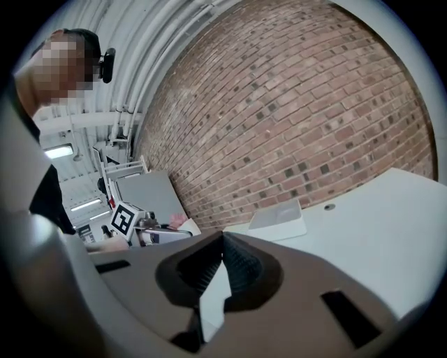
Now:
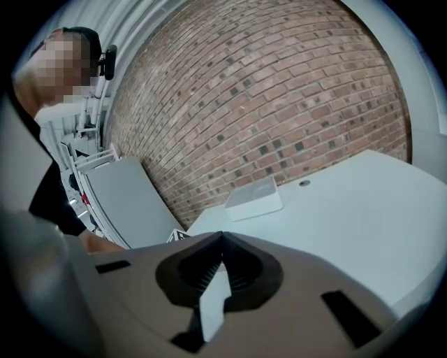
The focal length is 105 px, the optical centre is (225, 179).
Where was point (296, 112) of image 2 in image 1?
[321, 135]
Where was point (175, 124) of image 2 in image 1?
[204, 145]
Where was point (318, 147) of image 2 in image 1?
[343, 169]
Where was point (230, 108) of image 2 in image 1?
[257, 132]
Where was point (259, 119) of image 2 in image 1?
[284, 142]
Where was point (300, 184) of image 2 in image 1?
[325, 208]
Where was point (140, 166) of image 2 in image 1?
[167, 179]
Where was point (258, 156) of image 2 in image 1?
[283, 179]
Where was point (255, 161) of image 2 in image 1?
[280, 184]
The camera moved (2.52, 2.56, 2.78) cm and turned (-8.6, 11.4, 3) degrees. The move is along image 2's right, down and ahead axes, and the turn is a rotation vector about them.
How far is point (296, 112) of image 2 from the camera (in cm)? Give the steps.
In image 1: (321, 135)
Lens distortion: too large to triangulate
Estimated depth ≈ 40.6 cm
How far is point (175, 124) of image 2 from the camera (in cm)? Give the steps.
In image 1: (204, 145)
Lens distortion: too large to triangulate
Estimated depth ≈ 64.5 cm
